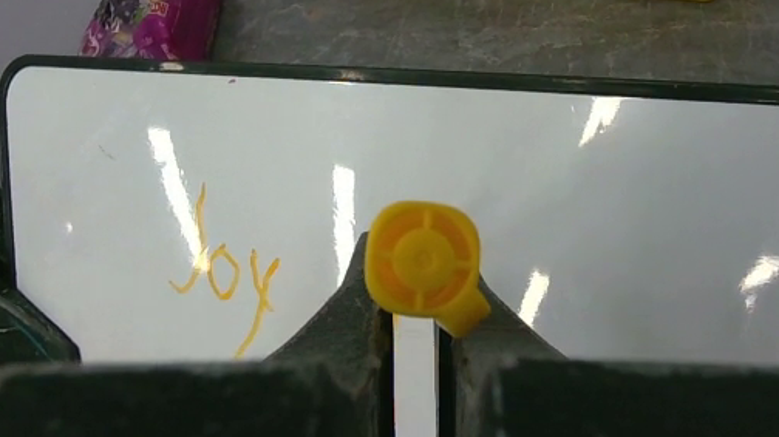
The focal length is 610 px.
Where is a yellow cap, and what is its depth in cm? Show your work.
Pixel: (415, 254)
Edge pixels: (365, 269), (478, 269)
Span in pixels = 478 - 365 = 113 px
True span ~ 1.5 cm
Distance from the camera = focal length * true span / span in pixels = 610 * 1.5 / 113 = 8.1 cm
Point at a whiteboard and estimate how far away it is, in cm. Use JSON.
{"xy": [654, 229], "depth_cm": 18.8}
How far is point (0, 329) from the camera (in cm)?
30.0
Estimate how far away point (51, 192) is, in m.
0.29
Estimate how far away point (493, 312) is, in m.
0.11
